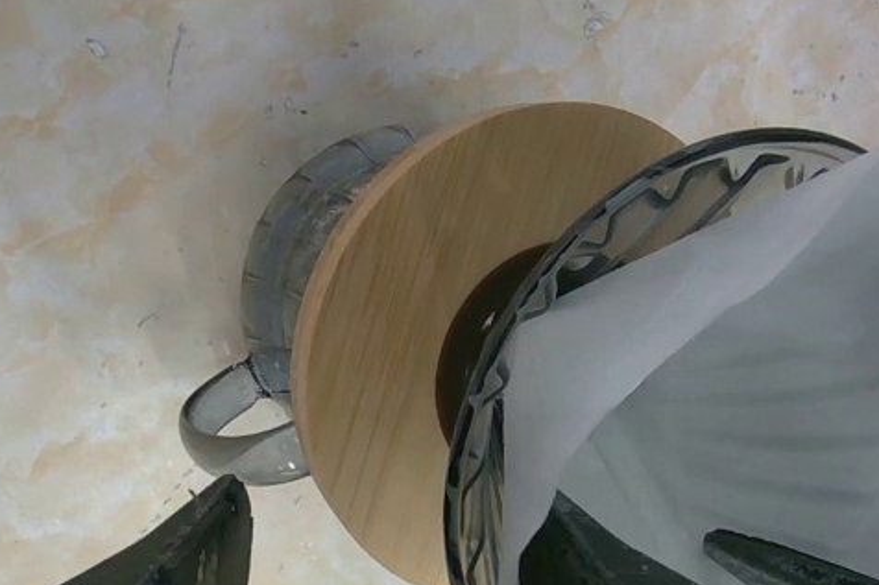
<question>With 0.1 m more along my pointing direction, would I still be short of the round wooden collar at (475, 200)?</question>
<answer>no</answer>
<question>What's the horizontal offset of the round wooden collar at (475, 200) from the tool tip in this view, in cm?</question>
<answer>right: 1.9 cm</answer>
